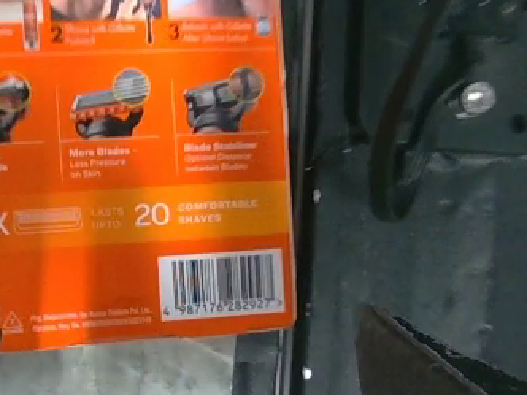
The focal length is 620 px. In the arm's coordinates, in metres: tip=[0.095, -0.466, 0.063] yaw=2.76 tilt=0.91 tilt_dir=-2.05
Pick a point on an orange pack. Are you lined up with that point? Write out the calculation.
Orange pack: at (102, 59)
Going straight down, the gripper lands at: (169, 304)
Error right in the picture ≈ -0.019 m
Error up in the picture ≈ 0.067 m
Picture right, in the arm's axes = (cos(yaw), sin(yaw)) = (cos(2.76), sin(2.76)) = (-0.928, 0.372)
Picture up, in the arm's axes = (-sin(yaw), cos(yaw)) = (-0.372, -0.928)
Move = error right × picture right + error up × picture up = -0.019 × (-0.928, 0.372) + 0.067 × (-0.372, -0.928) = (-0.007, -0.069) m
Target = tip + move = (0.095, -0.466) + (-0.007, -0.069) = (0.088, -0.535) m
Length of the move = √((-0.007)² + (-0.069)²) = 0.069 m
Lined up (within 0.02 m)? 0.069 ≥ 0.02, so no
